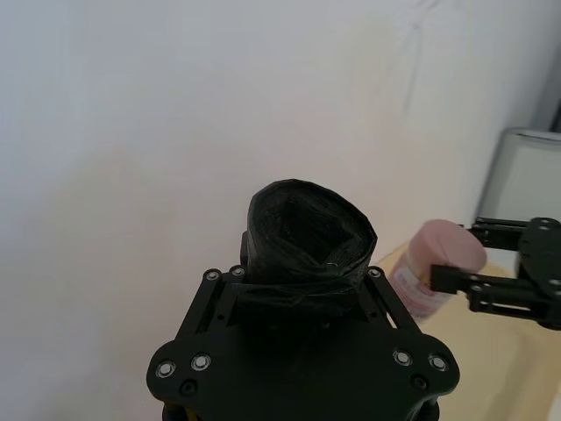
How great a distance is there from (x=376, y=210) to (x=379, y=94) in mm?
172

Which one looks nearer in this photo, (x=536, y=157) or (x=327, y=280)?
(x=327, y=280)

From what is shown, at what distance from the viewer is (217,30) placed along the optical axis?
24.0cm

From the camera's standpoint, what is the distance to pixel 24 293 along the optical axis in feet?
0.667

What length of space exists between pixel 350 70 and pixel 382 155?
14.4cm

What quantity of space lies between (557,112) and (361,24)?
0.973 m

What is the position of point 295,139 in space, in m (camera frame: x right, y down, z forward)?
(0.016, -0.069, 0.334)

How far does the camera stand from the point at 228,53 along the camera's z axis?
0.252 metres

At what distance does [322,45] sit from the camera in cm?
31.6

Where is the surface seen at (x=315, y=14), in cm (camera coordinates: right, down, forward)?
(3.1, -17.2, 29.9)

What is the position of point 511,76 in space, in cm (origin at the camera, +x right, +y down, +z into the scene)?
(49.2, -28.7, 72.5)

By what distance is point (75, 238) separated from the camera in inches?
8.44

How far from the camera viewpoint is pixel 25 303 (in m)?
0.205

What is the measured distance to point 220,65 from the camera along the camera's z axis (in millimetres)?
251

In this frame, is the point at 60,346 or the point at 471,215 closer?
the point at 60,346

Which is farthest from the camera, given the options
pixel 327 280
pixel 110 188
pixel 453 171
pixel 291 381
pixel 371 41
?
pixel 453 171

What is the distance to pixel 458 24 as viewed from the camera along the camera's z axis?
486 millimetres

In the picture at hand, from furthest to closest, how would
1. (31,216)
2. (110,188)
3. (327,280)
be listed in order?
(110,188) → (31,216) → (327,280)

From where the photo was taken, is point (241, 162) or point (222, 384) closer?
point (222, 384)

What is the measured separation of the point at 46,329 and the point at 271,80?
0.801 ft

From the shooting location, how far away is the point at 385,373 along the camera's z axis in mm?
99

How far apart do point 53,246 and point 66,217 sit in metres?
0.020

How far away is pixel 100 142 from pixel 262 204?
0.128m
